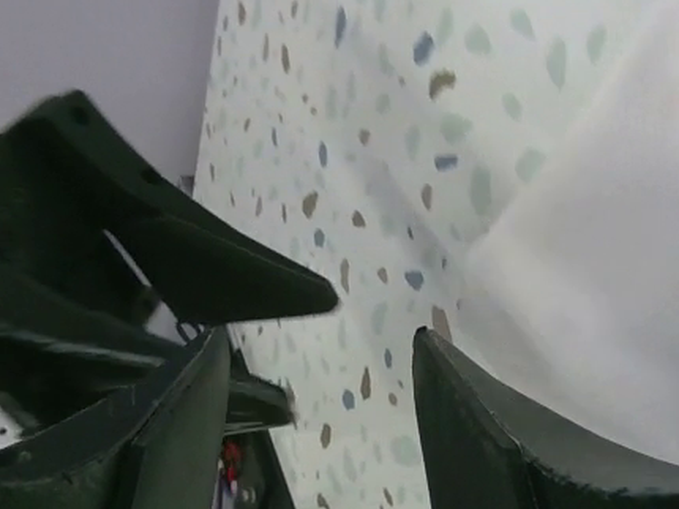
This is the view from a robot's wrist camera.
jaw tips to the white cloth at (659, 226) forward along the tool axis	3.9 cm
